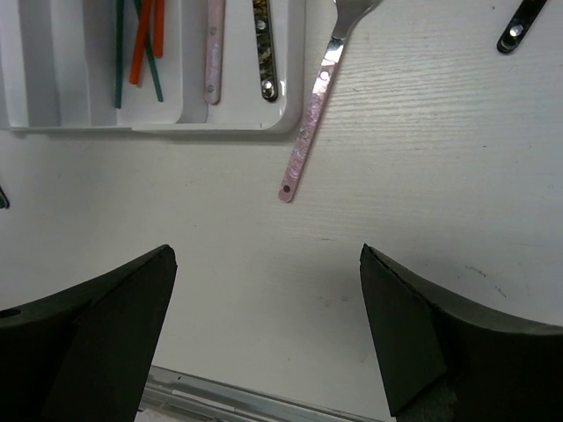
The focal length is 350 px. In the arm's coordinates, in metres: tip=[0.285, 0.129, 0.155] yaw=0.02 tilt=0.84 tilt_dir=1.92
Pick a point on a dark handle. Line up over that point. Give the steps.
Dark handle: pixel (519, 26)
Where the gripper would land: (333, 219)
Gap right in the picture ≈ 0.120 m
Gap up in the picture ≈ 0.131 m
Picture right, in the arm's axes = (cos(yaw), sin(yaw)) = (cos(0.02), sin(0.02)) = (1.000, 0.020)
Picture up, in the arm's axes = (-sin(yaw), cos(yaw)) = (-0.020, 1.000)
Move = gap right * picture right + gap up * picture up = 0.120 * (1.000, 0.020) + 0.131 * (-0.020, 1.000) = (0.117, 0.133) m
Target = tip + move = (0.285, 0.129) + (0.117, 0.133) = (0.402, 0.262) m
Distance to move = sqrt(0.117^2 + 0.133^2) = 0.177 m
Lined up to begin with (within 0.02 m)? 0.177 >= 0.02, so no
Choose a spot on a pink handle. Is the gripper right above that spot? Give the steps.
Pink handle: pixel (308, 123)
Where the gripper would land: (333, 219)
Gap right in the picture ≈ -0.019 m
Gap up in the picture ≈ 0.075 m
Picture right, in the arm's axes = (cos(yaw), sin(yaw)) = (cos(0.02), sin(0.02)) = (1.000, 0.020)
Picture up, in the arm's axes = (-sin(yaw), cos(yaw)) = (-0.020, 1.000)
Move = gap right * picture right + gap up * picture up = -0.019 * (1.000, 0.020) + 0.075 * (-0.020, 1.000) = (-0.021, 0.075) m
Target = tip + move = (0.285, 0.129) + (-0.021, 0.075) = (0.264, 0.204) m
Distance to move = sqrt((-0.021)^2 + 0.075^2) = 0.078 m
Lined up (within 0.02 m)? 0.078 >= 0.02, so no
